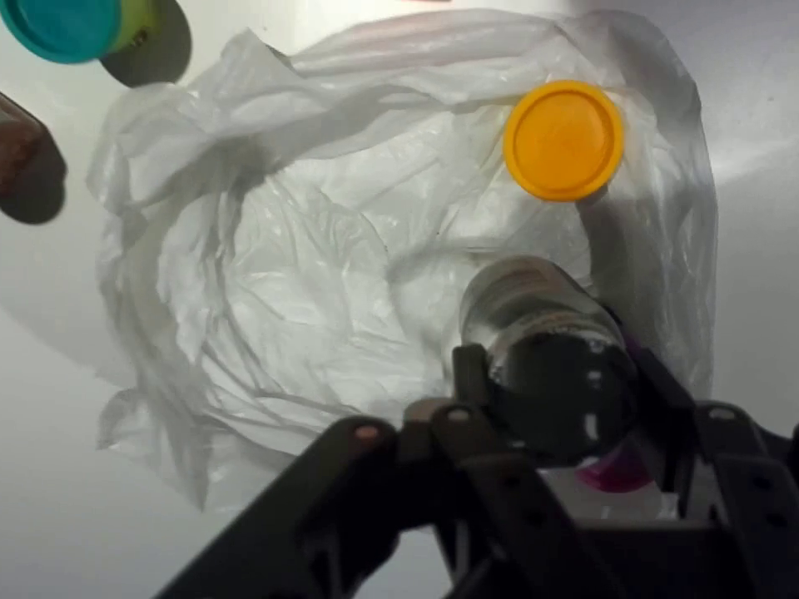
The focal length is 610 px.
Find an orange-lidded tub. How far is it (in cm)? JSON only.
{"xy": [563, 140], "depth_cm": 26.6}
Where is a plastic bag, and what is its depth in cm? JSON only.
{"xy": [325, 249], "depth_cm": 34.0}
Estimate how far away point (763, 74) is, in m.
0.299
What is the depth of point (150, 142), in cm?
26.6
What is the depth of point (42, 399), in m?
0.400
